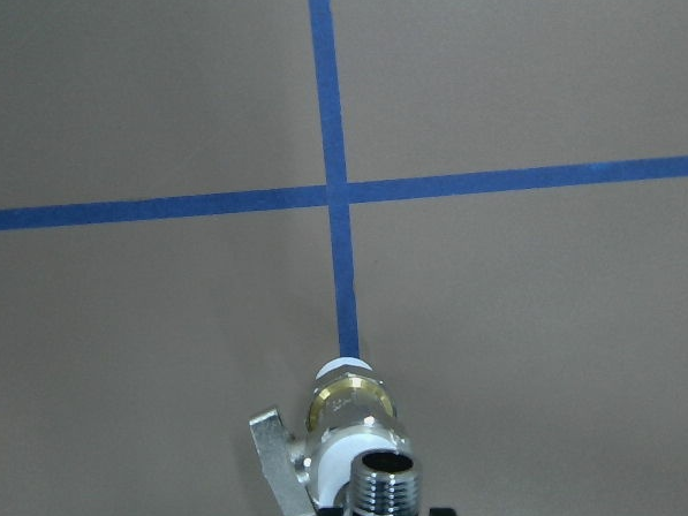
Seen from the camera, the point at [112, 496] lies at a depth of 28 cm.
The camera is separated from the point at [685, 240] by 27 cm.
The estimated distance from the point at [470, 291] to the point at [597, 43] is 13 cm.
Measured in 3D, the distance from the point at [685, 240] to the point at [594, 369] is 8 cm.
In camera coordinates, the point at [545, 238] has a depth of 26 cm.
